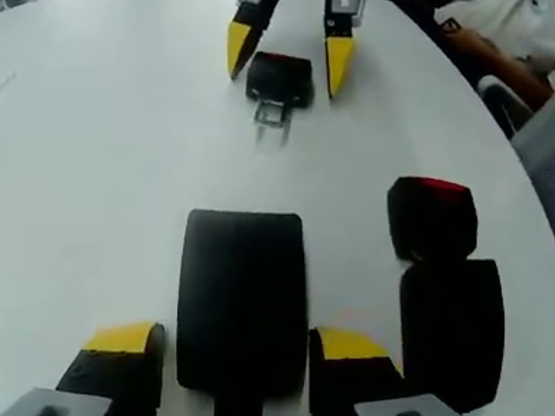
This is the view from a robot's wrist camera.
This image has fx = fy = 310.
> Guess how far point 147,356 is from the lens. Say it as you would aloud.
eight centimetres
> What's the distance from my viewpoint to point 64,336? Say it as you would aloud.
eleven centimetres
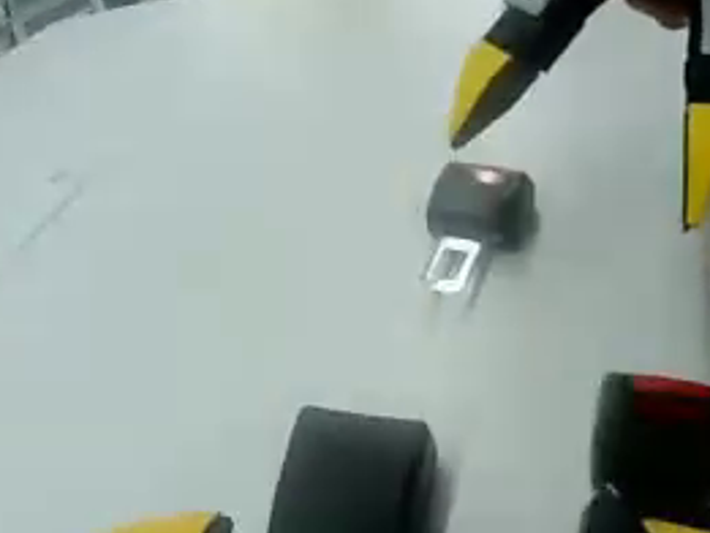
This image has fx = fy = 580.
> Guess how far point 346,69 is from the lens. Say it as you would aloud.
forty-nine centimetres
> What's the distance from my viewpoint to point 586,156? Say it as you would aloud.
thirty-four centimetres
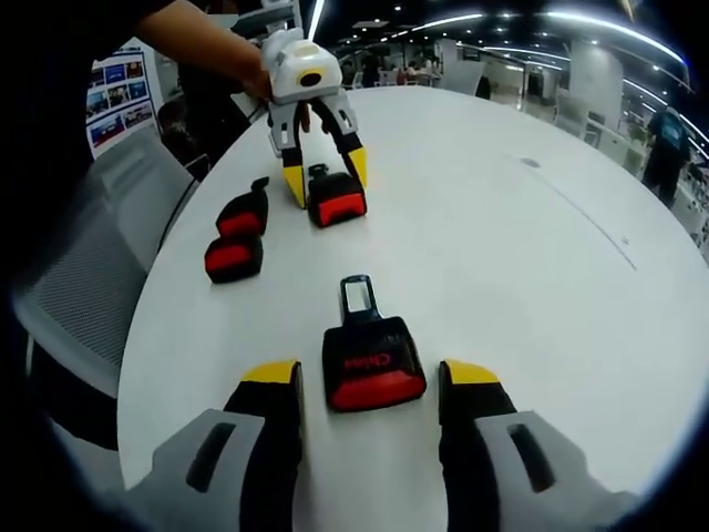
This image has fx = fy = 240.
> Guess how far point 244,233 is from the lens. Say it as you would aloud.
twenty centimetres
> What's the distance from my viewpoint to point 526,394? Say it as you would aloud.
ten centimetres
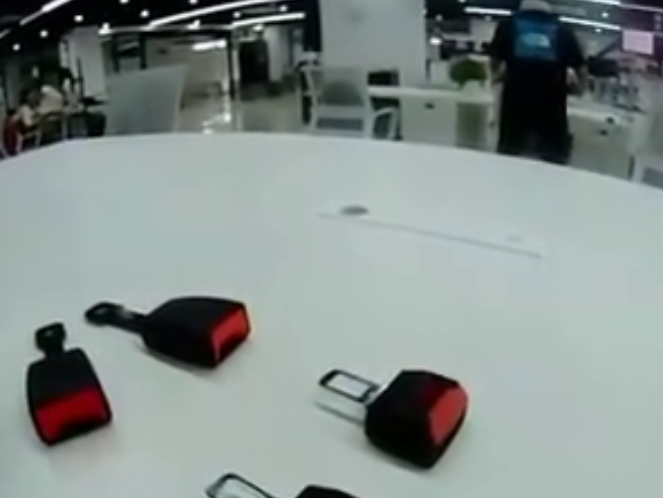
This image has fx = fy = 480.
> Guess how far point 122,14 is from the lens. Say it as you would aloud.
five hundred sixty-five centimetres
> What's the distance from my viewpoint to point 148,272? Say it as you would aloud.
forty-eight centimetres
